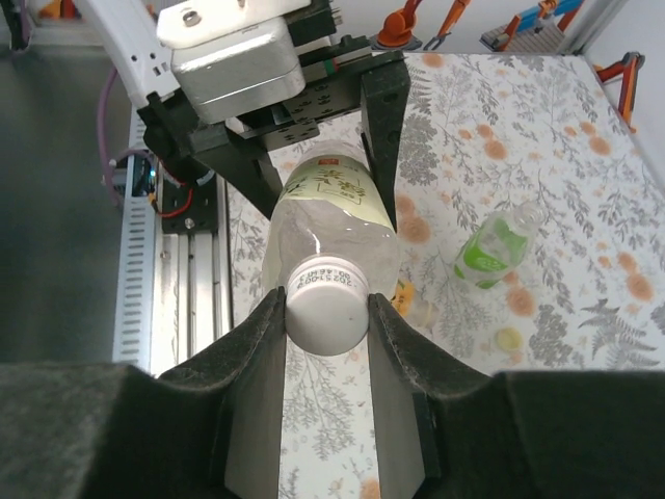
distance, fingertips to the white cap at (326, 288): 0.5 inches.
